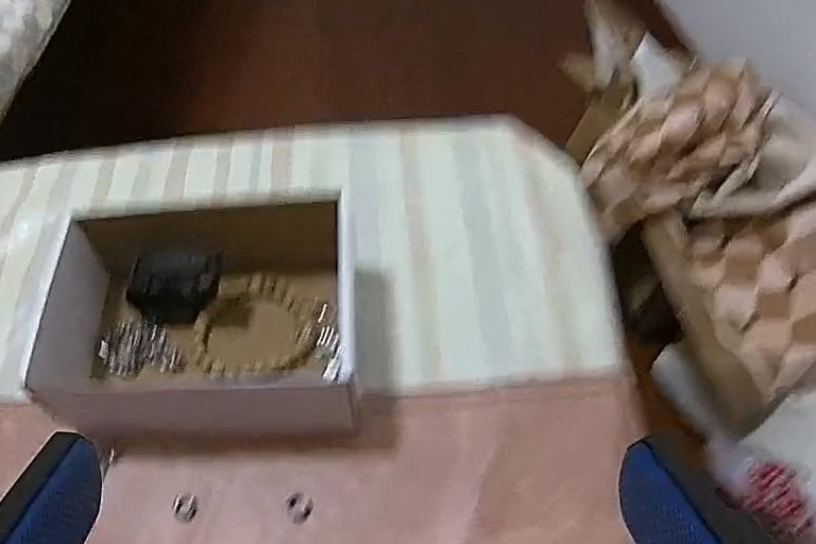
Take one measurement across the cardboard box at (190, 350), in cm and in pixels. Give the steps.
True size: about 13.4 cm
Edge pixels: (182, 210), (196, 438)
Size in pixels = sqrt((196 - 182)^2 + (438 - 210)^2) = 228 px
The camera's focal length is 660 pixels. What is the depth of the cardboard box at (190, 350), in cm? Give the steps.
Distance = focal length * true size / size in pixels = 660 * 13.4 / 228 = 38.8 cm
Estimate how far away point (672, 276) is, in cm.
64.8
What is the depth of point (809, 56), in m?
0.739
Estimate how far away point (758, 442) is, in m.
0.606
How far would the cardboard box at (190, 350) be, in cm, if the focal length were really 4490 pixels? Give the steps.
Distance = focal length * true size / size in pixels = 4490 * 13.4 / 228 = 263.9 cm
